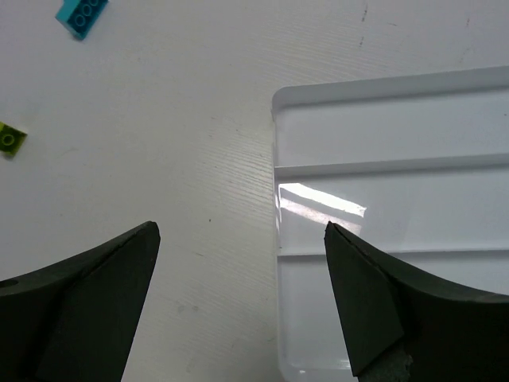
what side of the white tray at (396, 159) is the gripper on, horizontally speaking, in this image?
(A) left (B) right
A
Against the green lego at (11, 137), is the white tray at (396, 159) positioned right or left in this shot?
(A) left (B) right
B
